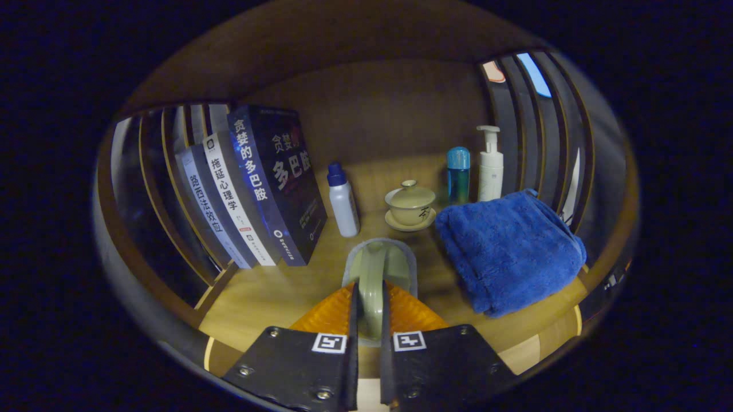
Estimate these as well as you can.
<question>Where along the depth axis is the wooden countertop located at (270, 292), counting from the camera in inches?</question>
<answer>Approximately 8.3 in.</answer>
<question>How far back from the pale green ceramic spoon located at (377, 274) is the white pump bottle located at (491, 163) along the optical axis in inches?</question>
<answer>Approximately 4.5 in.</answer>
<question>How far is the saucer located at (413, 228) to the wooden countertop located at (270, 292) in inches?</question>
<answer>Approximately 9.4 in.</answer>
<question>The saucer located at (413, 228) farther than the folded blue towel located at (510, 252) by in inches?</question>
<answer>Approximately 5.5 in.</answer>
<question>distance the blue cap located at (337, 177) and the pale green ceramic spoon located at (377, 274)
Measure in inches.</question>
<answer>Approximately 7.2 in.</answer>
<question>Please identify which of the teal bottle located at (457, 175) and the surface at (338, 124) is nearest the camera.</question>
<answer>The teal bottle located at (457, 175).</answer>
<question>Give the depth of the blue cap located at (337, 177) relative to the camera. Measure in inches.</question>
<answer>Approximately 10.6 in.</answer>
